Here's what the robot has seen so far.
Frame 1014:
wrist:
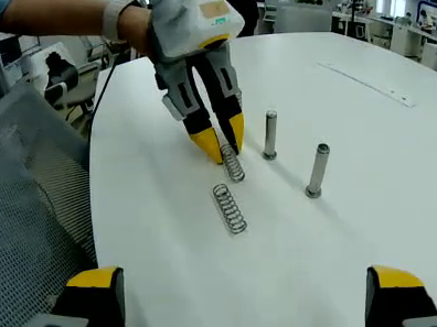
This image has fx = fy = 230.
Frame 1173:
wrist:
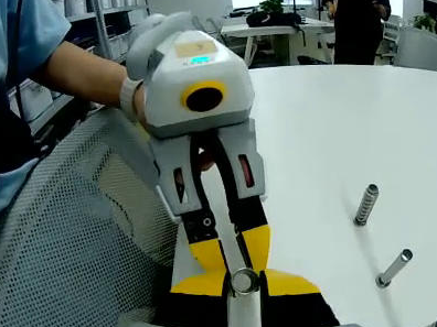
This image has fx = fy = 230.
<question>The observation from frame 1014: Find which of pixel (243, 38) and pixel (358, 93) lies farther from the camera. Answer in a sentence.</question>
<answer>That would be pixel (243, 38).</answer>
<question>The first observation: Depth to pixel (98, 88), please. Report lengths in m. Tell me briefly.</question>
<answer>Around 0.563 meters.</answer>
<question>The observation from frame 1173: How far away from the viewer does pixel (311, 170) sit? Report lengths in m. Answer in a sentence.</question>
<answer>It's about 0.321 meters away.</answer>
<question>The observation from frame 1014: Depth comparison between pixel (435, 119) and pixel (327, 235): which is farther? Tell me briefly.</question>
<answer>Farther: pixel (435, 119)</answer>
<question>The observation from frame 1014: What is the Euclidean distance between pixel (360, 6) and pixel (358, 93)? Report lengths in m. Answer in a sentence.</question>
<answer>The distance is about 4.106 meters.</answer>
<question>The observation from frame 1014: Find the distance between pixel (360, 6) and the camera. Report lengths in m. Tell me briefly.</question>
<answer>2.784 meters, roughly.</answer>
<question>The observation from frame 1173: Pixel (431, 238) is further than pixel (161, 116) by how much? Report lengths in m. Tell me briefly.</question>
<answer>Roughly 0.035 meters farther from the camera.</answer>
